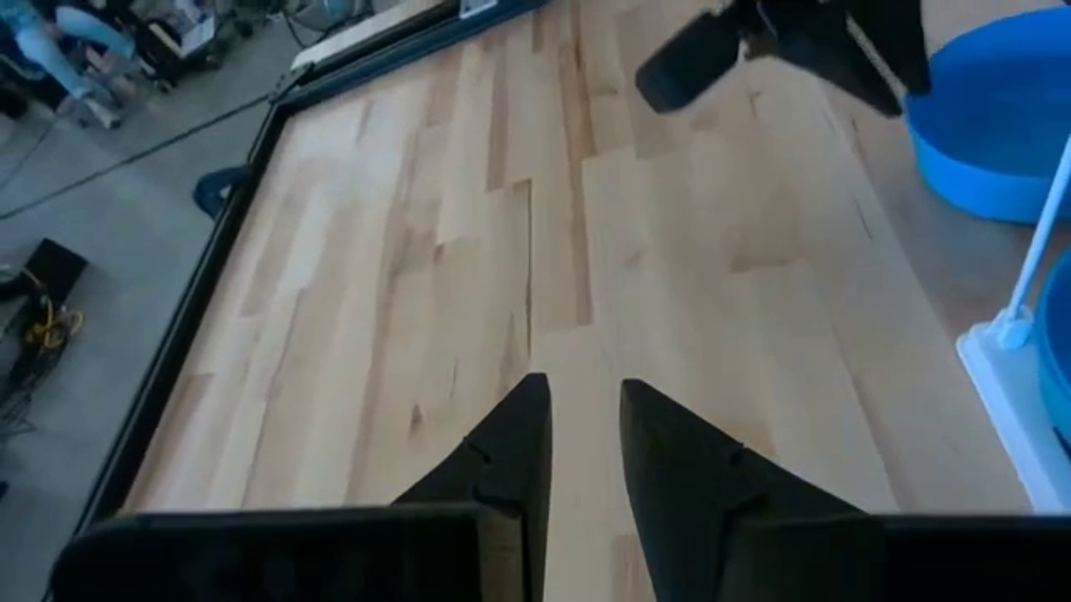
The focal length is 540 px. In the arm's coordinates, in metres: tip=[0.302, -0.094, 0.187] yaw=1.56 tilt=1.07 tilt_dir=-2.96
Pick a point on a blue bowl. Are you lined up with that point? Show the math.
Blue bowl: pixel (991, 122)
Where the gripper would land if lowered vertically: (699, 592)
Error right in the picture: about 0.207 m
Error up in the picture: about 0.217 m
Picture right, in the arm's axes = (cos(yaw), sin(yaw)) = (cos(1.56), sin(1.56)) = (0.011, 1.000)
Picture up, in the arm's axes = (-sin(yaw), cos(yaw)) = (-1.000, 0.011)
Move = error right * picture right + error up * picture up = 0.207 * (0.011, 1.000) + 0.217 * (-1.000, 0.011) = (-0.215, 0.209) m
Target = tip + move = (0.302, -0.094) + (-0.215, 0.209) = (0.087, 0.115) m
Length of the move = sqrt((-0.215)^2 + 0.209^2) = 0.300 m
Lined up (within 0.02 m)? 0.300 >= 0.02, so no
